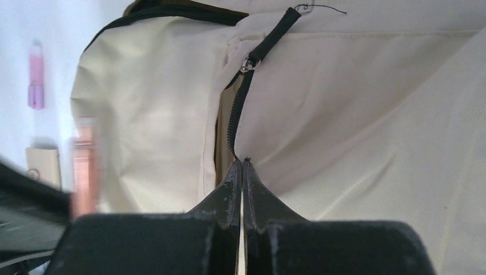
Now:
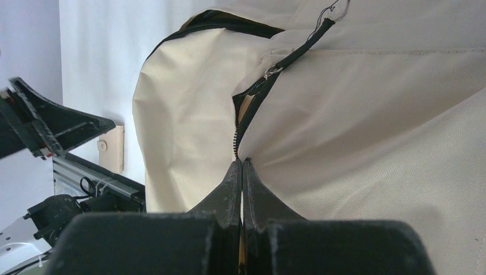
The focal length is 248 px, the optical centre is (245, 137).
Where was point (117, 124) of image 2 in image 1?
[49, 147]
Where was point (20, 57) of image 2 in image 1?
out of view
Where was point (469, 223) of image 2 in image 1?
[379, 175]
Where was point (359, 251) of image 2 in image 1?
on the gripper
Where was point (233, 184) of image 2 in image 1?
on the gripper
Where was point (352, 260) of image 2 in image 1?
on the gripper
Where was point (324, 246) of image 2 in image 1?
on the gripper
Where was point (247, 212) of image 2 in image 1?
on the gripper
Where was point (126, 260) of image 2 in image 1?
on the gripper
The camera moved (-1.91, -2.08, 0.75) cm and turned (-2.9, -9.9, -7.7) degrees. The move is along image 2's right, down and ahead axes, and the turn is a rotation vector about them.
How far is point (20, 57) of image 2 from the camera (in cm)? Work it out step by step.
Match in image 1: out of view, so can't triangulate
Depth by eye ≈ 60.7 cm
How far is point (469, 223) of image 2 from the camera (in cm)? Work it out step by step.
Match in image 1: (379, 175)
Lens distortion: small
Without the rotation = (379, 175) rotated by (2.9, 9.9, 7.7) degrees = (433, 188)
Disparity in x = 433 − 469 = -36 px
Pixels from centre = 433 − 245 = 188 px
Depth = (focal length × move right − pixels from centre × move ahead) / disparity = (248 × (-1.91) − 188 × 0.75) / (-36) = (-473.68 − 141) / (-36) = -614.68 / (-36) = 17.1 cm
